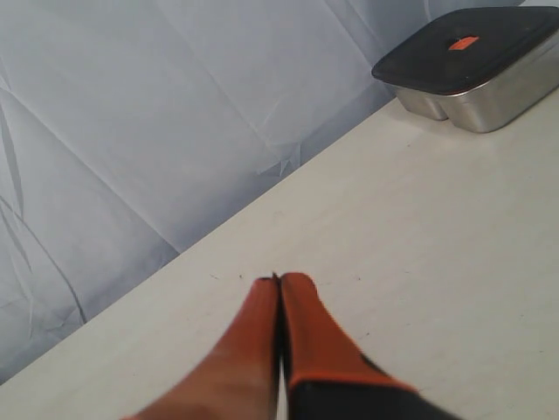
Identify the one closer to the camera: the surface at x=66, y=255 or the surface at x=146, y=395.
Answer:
The surface at x=146, y=395.
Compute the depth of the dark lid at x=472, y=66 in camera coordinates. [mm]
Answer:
439 mm.
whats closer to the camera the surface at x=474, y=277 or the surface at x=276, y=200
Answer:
The surface at x=474, y=277.
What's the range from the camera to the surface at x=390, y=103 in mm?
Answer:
647 mm.
